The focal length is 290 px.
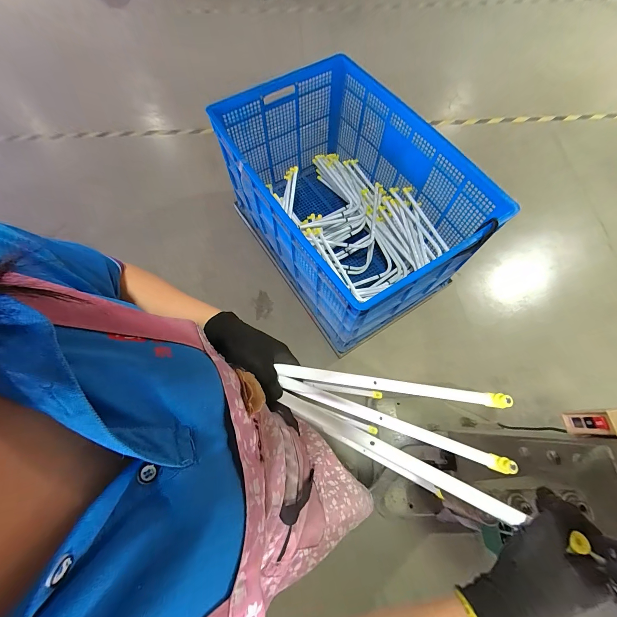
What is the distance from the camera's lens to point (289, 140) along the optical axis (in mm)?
1518

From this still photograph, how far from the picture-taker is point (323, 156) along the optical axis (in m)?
1.641

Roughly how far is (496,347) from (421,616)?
1475mm

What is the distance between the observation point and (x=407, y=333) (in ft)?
5.073

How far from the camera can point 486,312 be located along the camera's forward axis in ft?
4.966

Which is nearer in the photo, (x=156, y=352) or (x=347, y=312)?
(x=156, y=352)

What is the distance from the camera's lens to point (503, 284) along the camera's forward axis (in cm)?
160.9

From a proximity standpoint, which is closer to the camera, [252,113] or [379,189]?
[252,113]

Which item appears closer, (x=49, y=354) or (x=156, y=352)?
(x=49, y=354)

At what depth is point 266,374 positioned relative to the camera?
14.72 inches

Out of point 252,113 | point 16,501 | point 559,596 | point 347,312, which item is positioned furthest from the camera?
point 252,113

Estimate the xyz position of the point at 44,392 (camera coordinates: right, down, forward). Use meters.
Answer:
(-0.133, 0.042, 0.144)

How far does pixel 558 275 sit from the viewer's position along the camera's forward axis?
1663 millimetres

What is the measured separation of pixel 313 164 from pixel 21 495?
6.000ft

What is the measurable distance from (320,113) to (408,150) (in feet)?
1.723

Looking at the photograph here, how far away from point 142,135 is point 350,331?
2038mm

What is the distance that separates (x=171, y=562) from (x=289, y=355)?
262 mm

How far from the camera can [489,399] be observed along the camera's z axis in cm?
43.4

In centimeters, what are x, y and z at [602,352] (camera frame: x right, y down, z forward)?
(148.9, 22.3, 144.9)

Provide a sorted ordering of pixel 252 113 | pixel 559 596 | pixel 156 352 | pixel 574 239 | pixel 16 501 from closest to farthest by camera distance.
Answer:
pixel 16 501
pixel 156 352
pixel 559 596
pixel 252 113
pixel 574 239

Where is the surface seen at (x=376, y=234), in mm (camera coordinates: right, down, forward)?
(334, -360, 1403)

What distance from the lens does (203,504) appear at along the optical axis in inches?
7.04

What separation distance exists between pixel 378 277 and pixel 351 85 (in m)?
0.831
